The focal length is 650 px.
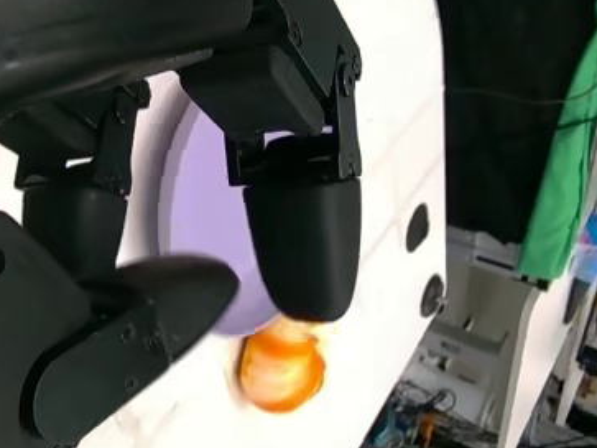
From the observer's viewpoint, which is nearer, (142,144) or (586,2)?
(142,144)

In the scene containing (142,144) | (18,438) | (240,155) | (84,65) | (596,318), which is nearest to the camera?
(84,65)

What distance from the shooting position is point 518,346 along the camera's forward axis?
1.308 metres

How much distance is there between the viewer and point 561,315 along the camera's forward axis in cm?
157.9

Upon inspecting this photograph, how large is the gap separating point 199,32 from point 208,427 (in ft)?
1.444

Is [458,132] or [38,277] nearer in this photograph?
[38,277]

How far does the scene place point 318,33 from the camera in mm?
131

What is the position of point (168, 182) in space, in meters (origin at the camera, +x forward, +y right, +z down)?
(0.345, -0.069, -0.023)

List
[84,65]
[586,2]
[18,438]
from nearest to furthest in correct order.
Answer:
[84,65] → [18,438] → [586,2]

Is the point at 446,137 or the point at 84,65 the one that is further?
the point at 446,137

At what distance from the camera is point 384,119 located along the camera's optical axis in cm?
60.5

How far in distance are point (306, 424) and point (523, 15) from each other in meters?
0.614

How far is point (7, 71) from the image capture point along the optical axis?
6.0cm

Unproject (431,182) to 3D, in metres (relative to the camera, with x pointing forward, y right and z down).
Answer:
(0.755, 0.152, -0.049)

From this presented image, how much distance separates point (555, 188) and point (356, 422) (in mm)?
517

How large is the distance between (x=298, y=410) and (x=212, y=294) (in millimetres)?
504

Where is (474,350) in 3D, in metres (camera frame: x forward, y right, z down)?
(1.501, 0.395, 0.283)

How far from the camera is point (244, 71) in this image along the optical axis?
0.120 meters

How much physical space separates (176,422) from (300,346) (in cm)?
10.4

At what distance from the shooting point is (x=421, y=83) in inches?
25.88

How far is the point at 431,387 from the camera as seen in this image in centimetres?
270.4

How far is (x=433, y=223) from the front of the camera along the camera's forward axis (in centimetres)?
79.7

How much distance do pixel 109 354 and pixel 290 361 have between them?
383 millimetres
